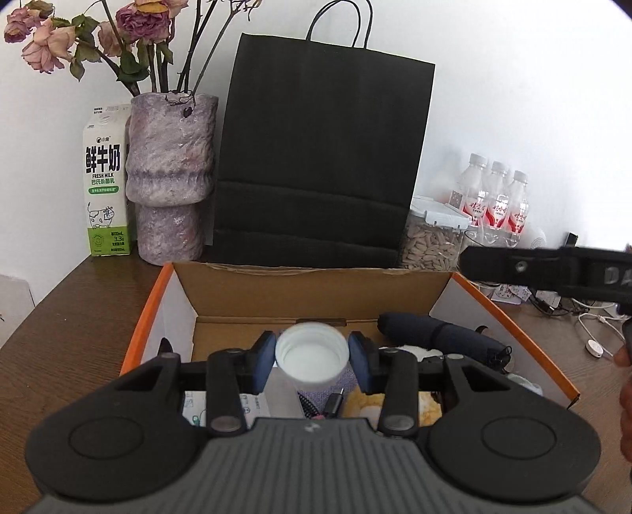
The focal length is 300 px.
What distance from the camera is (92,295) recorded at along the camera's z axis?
11.90 inches

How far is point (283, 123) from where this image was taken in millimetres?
335

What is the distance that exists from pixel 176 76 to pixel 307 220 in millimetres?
265

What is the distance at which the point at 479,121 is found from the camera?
443mm

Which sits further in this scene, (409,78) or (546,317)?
(546,317)

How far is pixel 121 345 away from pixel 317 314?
8.53 inches

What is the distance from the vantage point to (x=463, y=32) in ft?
1.185

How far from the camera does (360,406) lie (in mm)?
172

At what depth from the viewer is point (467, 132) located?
1.484ft

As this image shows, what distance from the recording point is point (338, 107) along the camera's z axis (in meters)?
0.330

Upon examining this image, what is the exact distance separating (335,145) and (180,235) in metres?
0.246

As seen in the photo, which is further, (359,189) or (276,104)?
(359,189)

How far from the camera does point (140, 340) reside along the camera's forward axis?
167mm

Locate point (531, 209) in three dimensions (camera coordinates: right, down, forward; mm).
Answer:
(497, -126, 531)

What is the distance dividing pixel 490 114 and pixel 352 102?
32.1 cm

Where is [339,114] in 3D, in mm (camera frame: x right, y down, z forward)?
(33, -187, 334)

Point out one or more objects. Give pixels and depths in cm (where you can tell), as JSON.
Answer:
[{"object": "open cardboard box", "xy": [316, 273], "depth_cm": 30.2}, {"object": "white-capped jar", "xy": [312, 358]}, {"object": "black paper bag", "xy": [324, 158], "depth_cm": 35.6}, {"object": "dark folded umbrella", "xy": [435, 336], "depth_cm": 25.1}, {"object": "milk carton", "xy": [105, 182], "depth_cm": 34.4}]

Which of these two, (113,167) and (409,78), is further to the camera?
(113,167)
